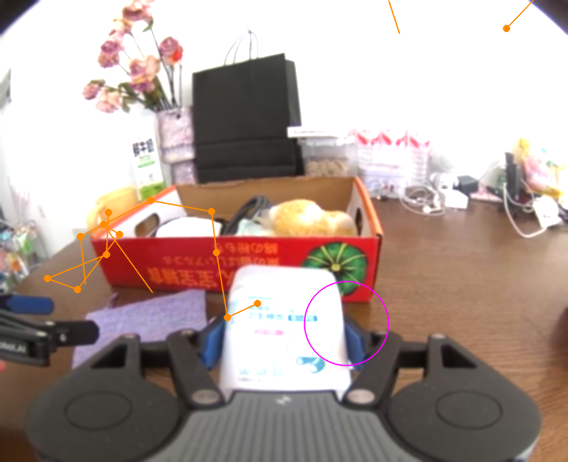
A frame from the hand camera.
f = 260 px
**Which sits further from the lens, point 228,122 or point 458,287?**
point 228,122

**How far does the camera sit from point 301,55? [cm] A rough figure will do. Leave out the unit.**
52

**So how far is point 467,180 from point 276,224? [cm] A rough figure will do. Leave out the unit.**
55

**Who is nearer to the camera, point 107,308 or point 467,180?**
point 107,308

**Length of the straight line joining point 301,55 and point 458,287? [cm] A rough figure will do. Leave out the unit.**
62

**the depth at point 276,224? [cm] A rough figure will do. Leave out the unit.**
28

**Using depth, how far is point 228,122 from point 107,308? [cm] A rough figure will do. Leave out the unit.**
49

